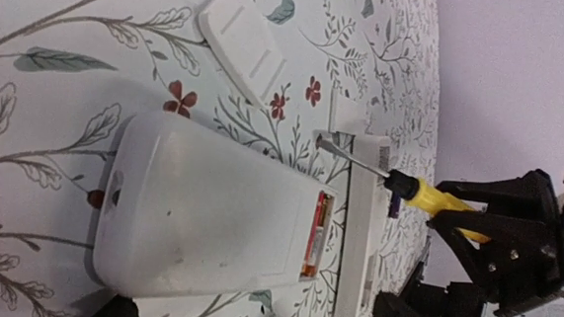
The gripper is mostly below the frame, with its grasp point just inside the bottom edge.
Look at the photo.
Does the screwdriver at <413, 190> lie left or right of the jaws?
right

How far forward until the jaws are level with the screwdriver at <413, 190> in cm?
8.9

